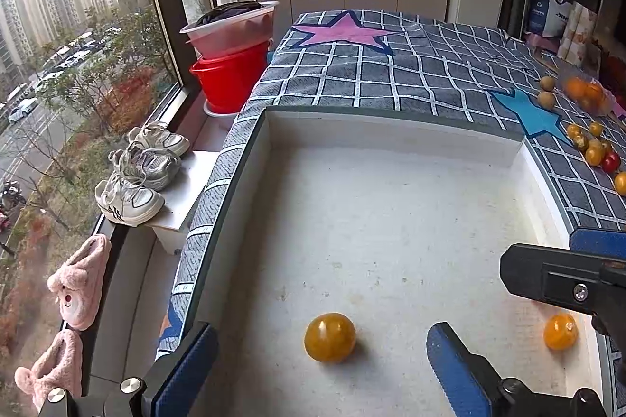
Compared to the dull yellow tomato at (330, 337), does the orange tomato at (561, 332) lie to the left or the right in this wrist-camera image? Right
For the orange tomato at (561, 332) to end up at the shallow white tray at (390, 134), does it shift right or left? Left
Using the shallow white tray at (390, 134) as the baseline, is the orange tomato at (561, 332) closer to the camera or farther from it? Closer
